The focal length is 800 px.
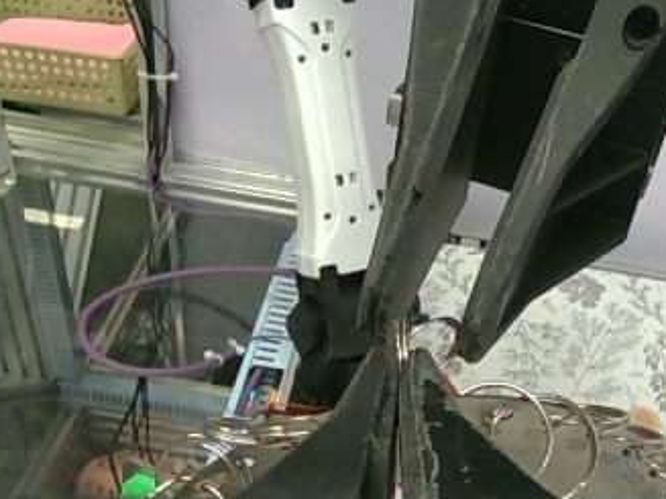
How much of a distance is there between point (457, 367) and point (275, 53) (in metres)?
0.328

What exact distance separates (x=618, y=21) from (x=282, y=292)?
61.7cm

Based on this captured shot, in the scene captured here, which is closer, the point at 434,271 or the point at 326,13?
the point at 326,13

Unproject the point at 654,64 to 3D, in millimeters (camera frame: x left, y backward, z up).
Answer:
(-78, -187, 45)

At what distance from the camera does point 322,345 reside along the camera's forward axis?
0.616 metres

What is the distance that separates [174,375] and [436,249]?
1.748 feet

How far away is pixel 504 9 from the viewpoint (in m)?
0.190

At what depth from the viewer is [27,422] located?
64.8 cm

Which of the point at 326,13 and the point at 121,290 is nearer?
the point at 326,13

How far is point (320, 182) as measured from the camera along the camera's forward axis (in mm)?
560

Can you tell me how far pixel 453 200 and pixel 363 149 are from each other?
375 millimetres

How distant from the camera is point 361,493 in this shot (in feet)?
0.264

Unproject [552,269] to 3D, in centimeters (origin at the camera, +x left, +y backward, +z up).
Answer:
(-5.6, -19.7, -0.5)

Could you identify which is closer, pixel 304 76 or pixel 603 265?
pixel 304 76

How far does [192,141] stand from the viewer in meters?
0.917

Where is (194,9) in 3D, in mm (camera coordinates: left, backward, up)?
(137, -816, 240)

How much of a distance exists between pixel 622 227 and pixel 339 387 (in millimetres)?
452

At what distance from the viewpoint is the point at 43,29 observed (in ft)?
3.448

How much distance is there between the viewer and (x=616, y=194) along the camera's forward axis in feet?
0.681

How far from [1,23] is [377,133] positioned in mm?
567

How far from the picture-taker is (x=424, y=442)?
0.096 m

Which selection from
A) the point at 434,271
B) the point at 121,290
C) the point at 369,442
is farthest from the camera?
the point at 434,271

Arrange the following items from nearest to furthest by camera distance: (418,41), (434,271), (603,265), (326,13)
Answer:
1. (418,41)
2. (326,13)
3. (434,271)
4. (603,265)
